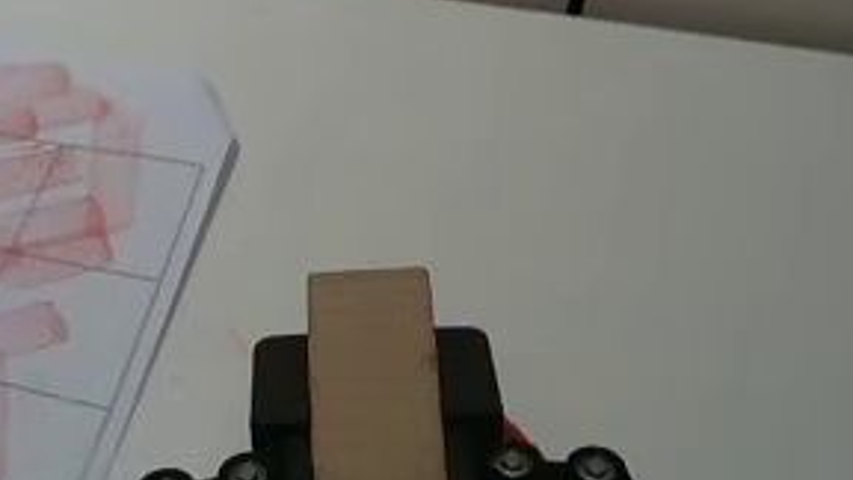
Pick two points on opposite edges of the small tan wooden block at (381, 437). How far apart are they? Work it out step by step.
Physical size ~ 1.7 cm
Edges: (311, 442), (438, 434)
Size in pixels = sqrt((438 - 311)**2 + (442 - 434)**2) = 127 px
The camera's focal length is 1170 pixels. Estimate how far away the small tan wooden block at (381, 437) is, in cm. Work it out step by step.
Depth = focal length * physical size / size in pixels = 1170 * 1.7 / 127 = 15.7 cm
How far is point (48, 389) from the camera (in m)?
0.26
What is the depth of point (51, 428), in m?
0.26
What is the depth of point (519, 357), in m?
0.27
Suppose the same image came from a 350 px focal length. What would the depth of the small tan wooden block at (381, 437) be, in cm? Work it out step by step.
Depth = focal length * physical size / size in pixels = 350 * 1.7 / 127 = 4.7 cm
